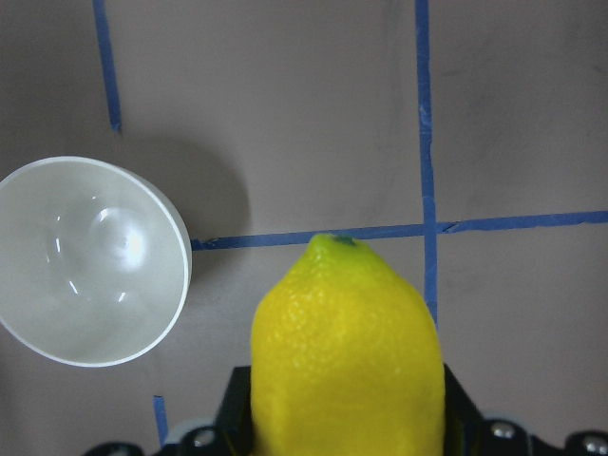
3D dist the spot at pixel (426, 67) to the spot at pixel (585, 179): 15.3 centimeters
the spot at pixel (585, 179) distance to camera: 34.5 centimeters
the spot at pixel (426, 67) depth beyond the spot at pixel (460, 413): 21.2 centimeters
Distance (the spot at pixel (233, 89), the spot at pixel (438, 108)): 15.9 centimeters
the spot at pixel (535, 31) to the spot at pixel (28, 314) dist: 43.2 centimeters
camera-to-spot at pixel (28, 314) distance: 33.0 centimeters
